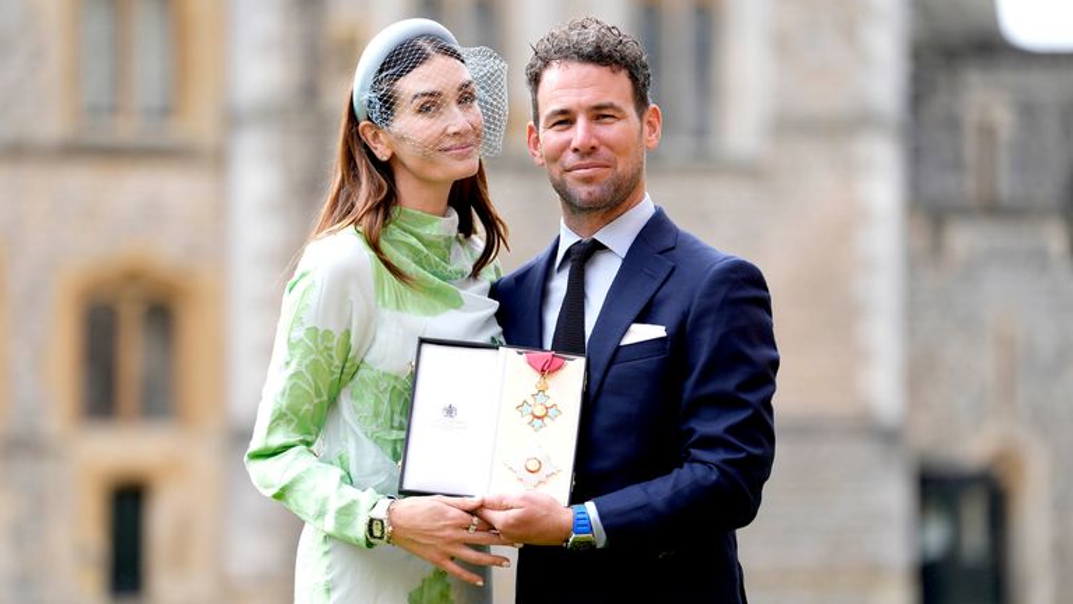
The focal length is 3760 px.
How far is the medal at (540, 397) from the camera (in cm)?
590.2
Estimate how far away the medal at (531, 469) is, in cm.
585.9
